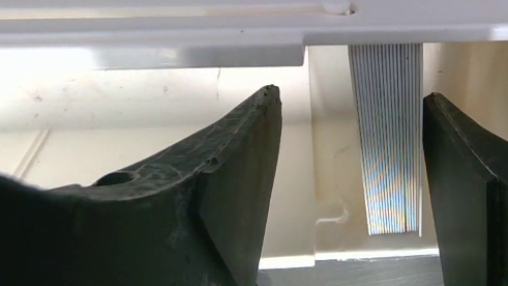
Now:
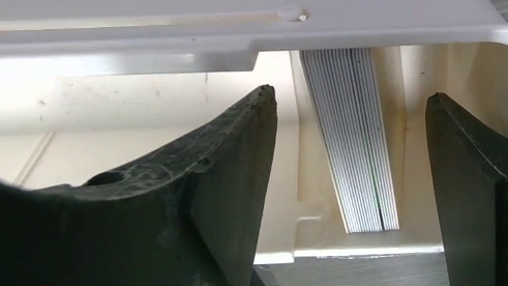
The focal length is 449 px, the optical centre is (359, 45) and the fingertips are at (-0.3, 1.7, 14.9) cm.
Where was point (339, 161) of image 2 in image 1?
[372, 160]
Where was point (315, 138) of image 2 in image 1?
[330, 138]
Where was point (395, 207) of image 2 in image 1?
[421, 208]
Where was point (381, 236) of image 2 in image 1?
[403, 238]
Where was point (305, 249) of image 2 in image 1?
[327, 251]
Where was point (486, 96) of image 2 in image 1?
out of view
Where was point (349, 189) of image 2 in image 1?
[377, 189]
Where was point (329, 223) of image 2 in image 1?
[349, 225]
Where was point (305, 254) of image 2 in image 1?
[326, 257]
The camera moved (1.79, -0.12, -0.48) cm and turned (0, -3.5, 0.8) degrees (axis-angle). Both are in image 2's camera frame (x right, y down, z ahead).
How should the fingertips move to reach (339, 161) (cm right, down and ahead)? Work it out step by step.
Match in image 1: (372, 160)
Lens distortion: small
Without the rotation = (372, 160) rotated by (0, 3.5, -0.8) degrees = (401, 160)
Disparity in x = 401 − 339 = 62 px
Pixels from centre = 401 − 359 = 42 px
Depth = (focal length × move right − pixels from centre × move ahead) / disparity = (449 × 1.79 − 42 × (-0.48)) / 62 = (803.71 − (-20.16)) / 62 = 823.87 / 62 = 13.3 cm
Right of the camera = (x − centre x) × depth / focal length = (339 − 359) × 13.3 / 449 = -0.6 cm
Down from the camera = (y − centre y) × depth / focal length = (161 − 45) × 13.3 / 449 = 3.4 cm
From the fingertips = (right, down, depth) − fingertips = (-0.6, 3.4, 13.3) − (-0.3, 1.7, 14.9) = (-0.3, 1.7, -1.6) cm
If I closed now, would that point be between the fingertips? yes
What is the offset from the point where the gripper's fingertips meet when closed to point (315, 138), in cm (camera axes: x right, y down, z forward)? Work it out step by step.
Match in image 1: (330, 138)
Lens distortion: small
Without the rotation = (330, 138) rotated by (0, 3.5, -0.8) degrees = (359, 138)
Disparity in x = 359 − 315 = 44 px
Pixels from centre = 359 − 359 = 0 px
Depth = (focal length × move right − pixels from centre × move ahead) / disparity = (449 × 1.79 − 0 × (-0.48)) / 44 = (803.71 − 0) / 44 = 803.71 / 44 = 18.3 cm
Right of the camera = (x − centre x) × depth / focal length = (315 − 359) × 18.3 / 449 = -1.8 cm
Down from the camera = (y − centre y) × depth / focal length = (138 − 45) × 18.3 / 449 = 3.8 cm
From the fingertips = (right, down, depth) − fingertips = (-1.8, 3.8, 18.3) − (-0.3, 1.7, 14.9) = (-1.5, 2.1, 3.4) cm
If I closed now, would that point be between the fingertips? no
